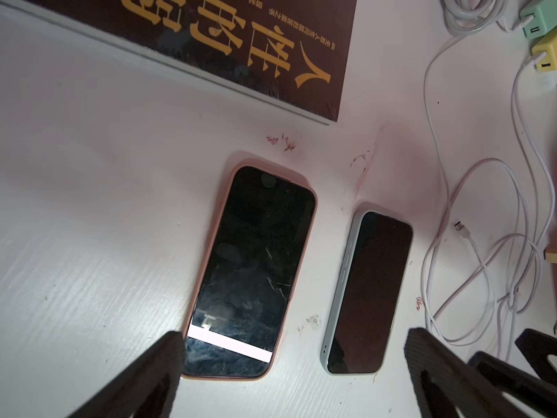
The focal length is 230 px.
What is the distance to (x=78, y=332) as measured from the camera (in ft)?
0.514

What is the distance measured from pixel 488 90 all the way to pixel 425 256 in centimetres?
22.5

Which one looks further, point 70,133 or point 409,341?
point 70,133

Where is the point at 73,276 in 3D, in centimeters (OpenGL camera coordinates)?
(-12.5, -3.9, -15.3)

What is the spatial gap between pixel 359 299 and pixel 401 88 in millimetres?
206

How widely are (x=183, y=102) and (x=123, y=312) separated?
0.138 metres

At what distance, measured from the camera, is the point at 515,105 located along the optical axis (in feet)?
1.015

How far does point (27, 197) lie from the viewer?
144mm

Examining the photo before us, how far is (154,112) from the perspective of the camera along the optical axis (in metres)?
0.161

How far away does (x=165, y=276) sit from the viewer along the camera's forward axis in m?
0.172

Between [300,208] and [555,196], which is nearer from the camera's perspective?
[300,208]

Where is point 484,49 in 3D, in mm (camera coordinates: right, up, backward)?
(263, 190, -277)

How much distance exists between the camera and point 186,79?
165 mm

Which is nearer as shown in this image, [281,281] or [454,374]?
[454,374]

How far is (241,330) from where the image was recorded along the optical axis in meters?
0.188

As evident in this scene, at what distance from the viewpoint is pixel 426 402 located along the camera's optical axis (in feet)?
0.259

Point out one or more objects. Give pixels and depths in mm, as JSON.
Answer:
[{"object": "pink case", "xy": [253, 271], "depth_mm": 186}]

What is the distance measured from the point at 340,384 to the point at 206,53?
0.966 feet
